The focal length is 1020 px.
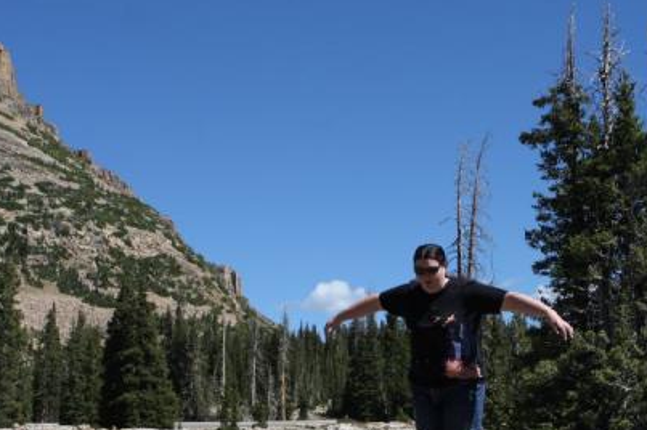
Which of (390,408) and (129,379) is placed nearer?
(129,379)

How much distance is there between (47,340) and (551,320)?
69078 mm

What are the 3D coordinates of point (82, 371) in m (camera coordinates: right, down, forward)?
(-15.01, 9.86, 65.94)

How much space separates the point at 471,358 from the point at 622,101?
16590 mm

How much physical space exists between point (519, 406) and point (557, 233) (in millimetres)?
4030

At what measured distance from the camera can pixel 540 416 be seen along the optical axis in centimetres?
2006

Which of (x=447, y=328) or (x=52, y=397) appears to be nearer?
(x=447, y=328)

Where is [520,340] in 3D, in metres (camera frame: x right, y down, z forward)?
(4.18, 2.67, 21.33)

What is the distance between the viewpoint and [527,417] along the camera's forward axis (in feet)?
66.0

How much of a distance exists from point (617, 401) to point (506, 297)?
1325 cm

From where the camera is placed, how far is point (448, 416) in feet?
23.2

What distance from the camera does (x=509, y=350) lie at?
31.1 m

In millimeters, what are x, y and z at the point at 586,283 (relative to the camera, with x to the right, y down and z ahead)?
(5550, 1440, 21139)

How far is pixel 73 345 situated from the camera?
242 feet

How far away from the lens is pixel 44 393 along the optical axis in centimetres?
6905

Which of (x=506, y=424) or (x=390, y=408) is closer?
(x=506, y=424)

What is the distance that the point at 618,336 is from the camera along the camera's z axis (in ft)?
64.7

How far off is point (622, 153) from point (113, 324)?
4168 centimetres

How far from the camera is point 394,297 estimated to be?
7264 millimetres

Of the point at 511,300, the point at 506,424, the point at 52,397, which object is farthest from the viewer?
the point at 52,397

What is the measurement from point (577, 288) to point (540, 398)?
267 centimetres

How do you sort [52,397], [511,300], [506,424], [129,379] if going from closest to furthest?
[511,300]
[506,424]
[129,379]
[52,397]

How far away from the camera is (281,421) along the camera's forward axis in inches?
3121
